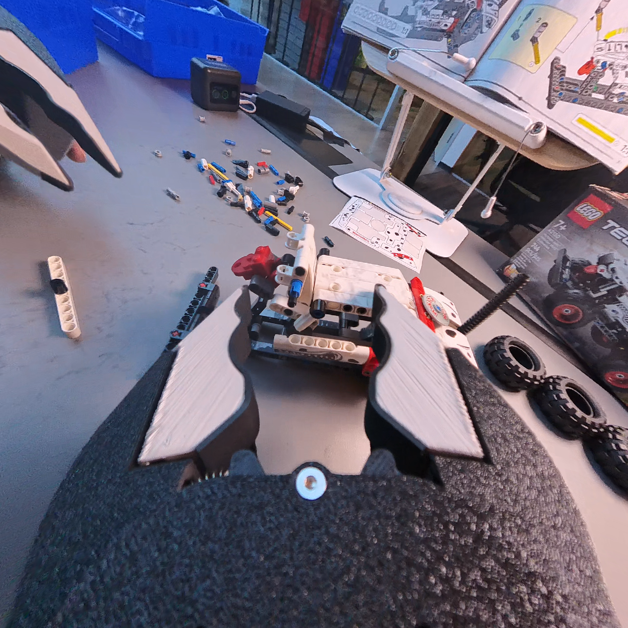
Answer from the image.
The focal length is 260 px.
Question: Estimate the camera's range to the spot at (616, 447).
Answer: I'd say 22.5 cm.

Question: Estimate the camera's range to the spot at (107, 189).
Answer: I'd say 26.4 cm.

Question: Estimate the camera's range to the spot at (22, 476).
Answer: I'd say 12.5 cm.

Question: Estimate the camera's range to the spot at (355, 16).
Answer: I'd say 35.0 cm.

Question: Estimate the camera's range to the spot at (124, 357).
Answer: I'd say 17.2 cm.

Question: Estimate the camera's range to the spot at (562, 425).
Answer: I'd say 23.9 cm.

